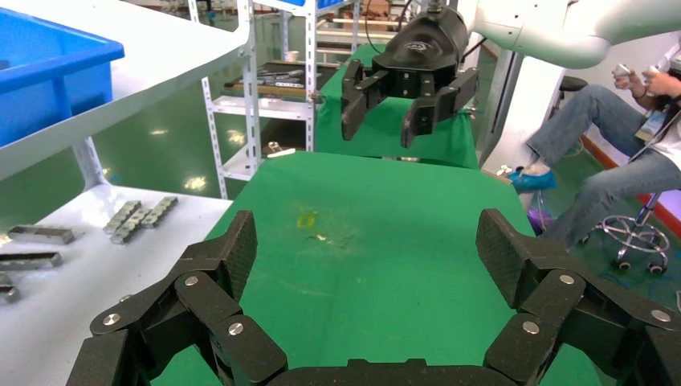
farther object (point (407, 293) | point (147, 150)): Point (147, 150).
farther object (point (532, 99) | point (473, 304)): Point (532, 99).
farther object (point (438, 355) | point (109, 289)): Point (109, 289).
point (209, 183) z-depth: 2155 millimeters.
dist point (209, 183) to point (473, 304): 1940 millimeters.
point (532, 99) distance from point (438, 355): 1667 millimeters.
